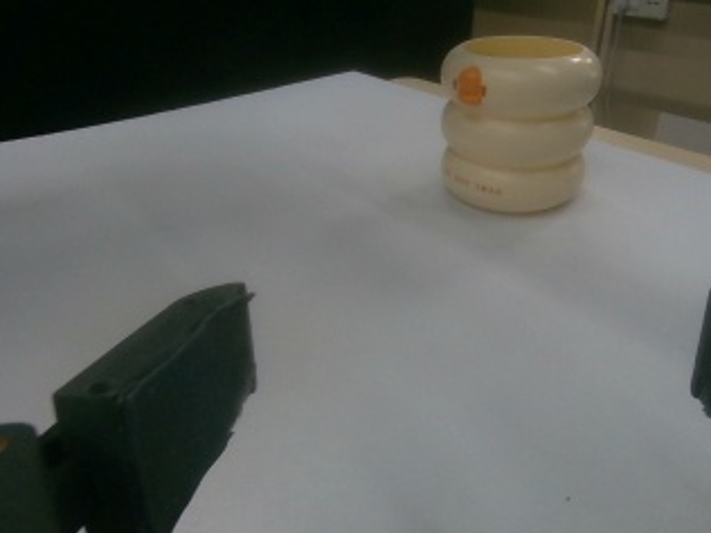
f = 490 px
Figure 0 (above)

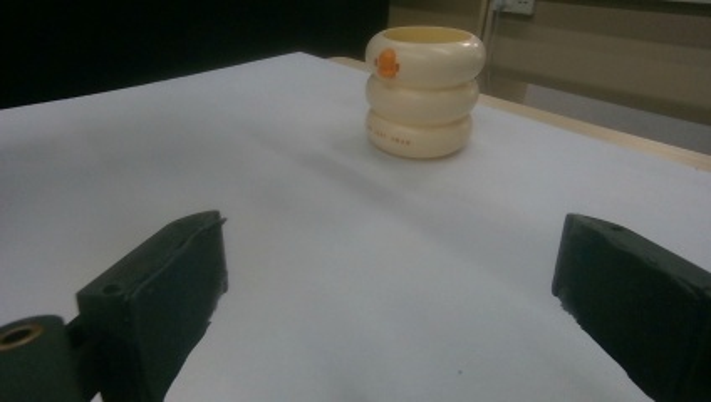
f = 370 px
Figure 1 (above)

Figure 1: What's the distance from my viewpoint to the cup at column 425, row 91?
29.5 cm

